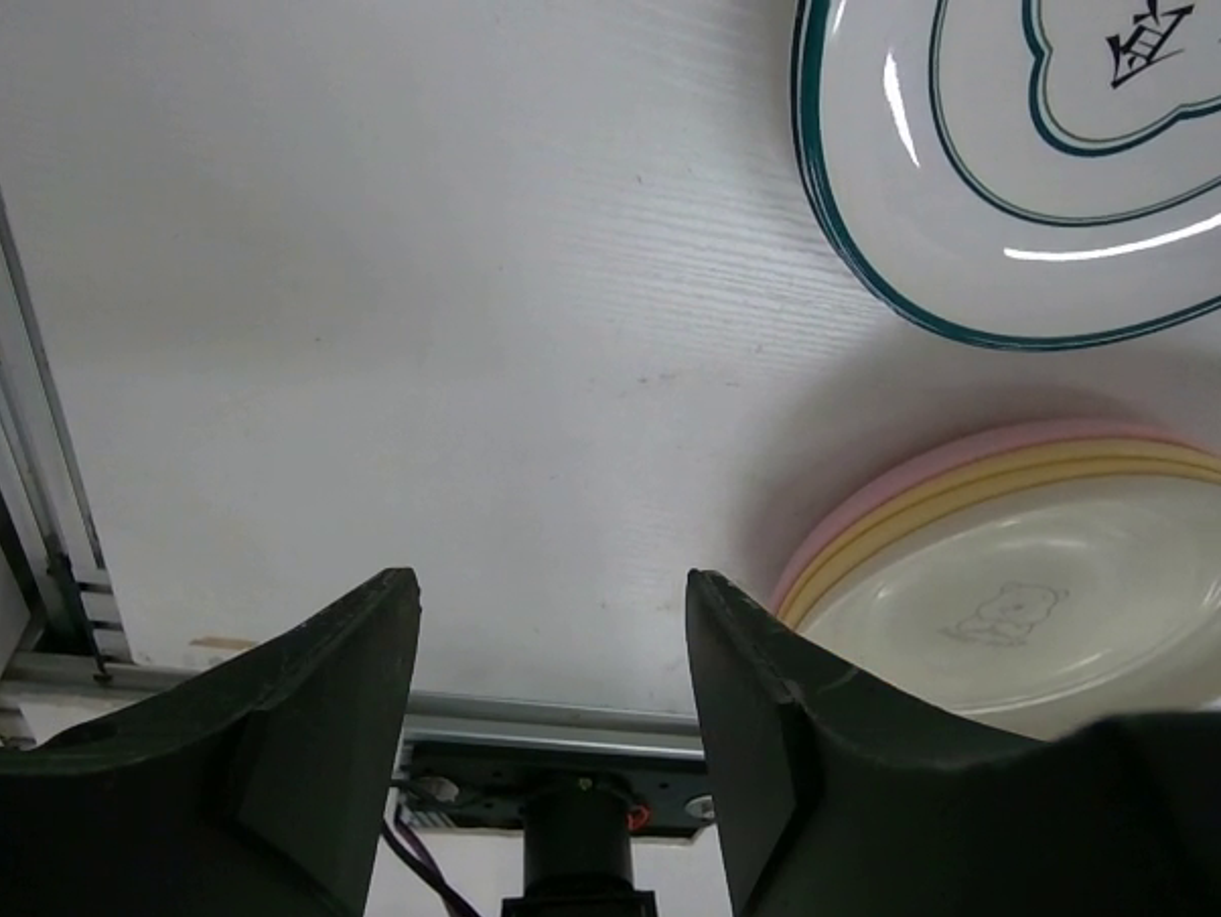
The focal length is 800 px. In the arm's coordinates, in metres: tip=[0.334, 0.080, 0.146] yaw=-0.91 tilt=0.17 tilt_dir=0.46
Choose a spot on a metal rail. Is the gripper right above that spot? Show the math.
Metal rail: at (532, 715)
Going straight down, the gripper lands at: (543, 271)
Gap right in the picture ≈ -0.016 m
Gap up in the picture ≈ -0.263 m
Picture right, in the arm's axes = (cos(yaw), sin(yaw)) = (cos(-0.91), sin(-0.91)) = (0.614, -0.790)
Picture up, in the arm's axes = (-sin(yaw), cos(yaw)) = (0.790, 0.614)
Move = gap right × picture right + gap up × picture up = -0.016 × (0.614, -0.790) + (-0.263) × (0.790, 0.614) = (-0.218, -0.149) m
New position = tip + move = (0.334, 0.080) + (-0.218, -0.149) = (0.116, -0.069) m
Length of the move = √((-0.218)² + (-0.149)²) = 0.264 m
Lined up (within 0.02 m)? 0.264 ≥ 0.02, so no
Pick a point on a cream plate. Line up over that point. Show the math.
Cream plate: at (1019, 609)
Going straight down, the gripper lands at: (543, 271)
Gap right in the picture ≈ 0.209 m
Gap up in the picture ≈ -0.164 m
Picture right, in the arm's axes = (cos(yaw), sin(yaw)) = (cos(-0.91), sin(-0.91)) = (0.614, -0.790)
Picture up, in the arm's axes = (-sin(yaw), cos(yaw)) = (0.790, 0.614)
Move = gap right × picture right + gap up × picture up = 0.209 × (0.614, -0.790) + (-0.164) × (0.790, 0.614) = (-0.001, -0.266) m
New position = tip + move = (0.334, 0.080) + (-0.001, -0.266) = (0.333, -0.186) m
Length of the move = √((-0.001)² + (-0.266)²) = 0.266 m
Lined up already (within 0.02 m)? 0.266 ≥ 0.02, so no
